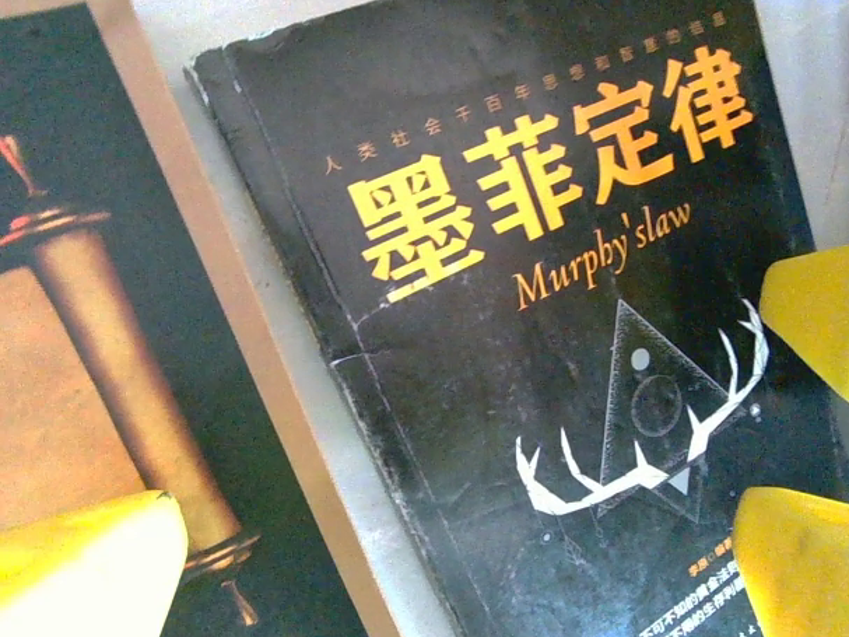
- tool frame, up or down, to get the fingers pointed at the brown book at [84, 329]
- up
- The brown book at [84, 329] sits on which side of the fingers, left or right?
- left
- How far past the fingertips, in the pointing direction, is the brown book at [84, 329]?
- 0.016 m
